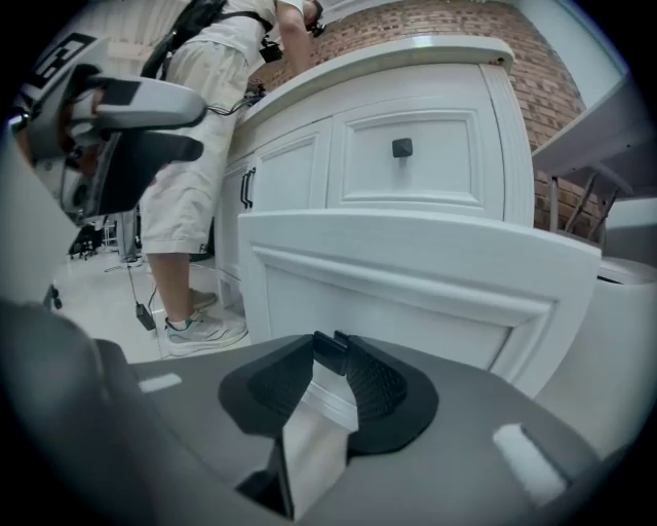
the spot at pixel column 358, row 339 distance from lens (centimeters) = 9.7
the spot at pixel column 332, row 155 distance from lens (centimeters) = 26.3
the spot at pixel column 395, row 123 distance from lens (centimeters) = 19.3
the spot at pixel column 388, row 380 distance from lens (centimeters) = 6.4
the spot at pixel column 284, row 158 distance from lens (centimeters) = 33.7
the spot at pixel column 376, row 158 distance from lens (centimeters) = 22.4
